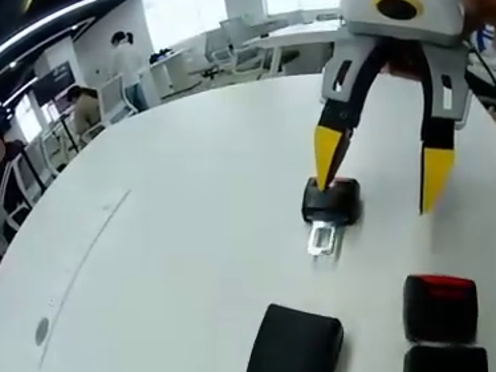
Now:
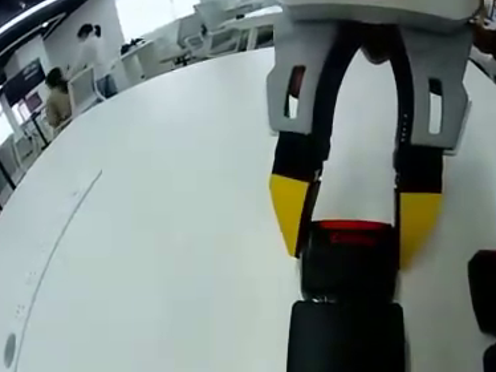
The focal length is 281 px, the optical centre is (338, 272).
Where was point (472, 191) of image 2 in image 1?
[433, 223]
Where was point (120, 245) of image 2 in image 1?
[150, 248]
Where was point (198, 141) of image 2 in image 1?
[218, 168]
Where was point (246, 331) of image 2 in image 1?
[234, 320]
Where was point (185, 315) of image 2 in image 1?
[193, 305]
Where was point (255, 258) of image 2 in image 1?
[248, 268]
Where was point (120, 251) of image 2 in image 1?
[149, 253]
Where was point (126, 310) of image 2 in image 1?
[151, 298]
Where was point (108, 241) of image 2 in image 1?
[140, 244]
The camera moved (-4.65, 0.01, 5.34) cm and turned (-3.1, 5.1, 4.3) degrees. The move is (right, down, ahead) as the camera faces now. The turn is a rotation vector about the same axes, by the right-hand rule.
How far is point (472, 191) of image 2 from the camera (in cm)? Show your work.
In image 1: (433, 223)
Lens distortion: too large to triangulate
Depth ≈ 20.4 cm
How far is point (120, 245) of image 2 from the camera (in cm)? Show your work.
In image 1: (150, 248)
Lens distortion: too large to triangulate
Depth ≈ 18.5 cm
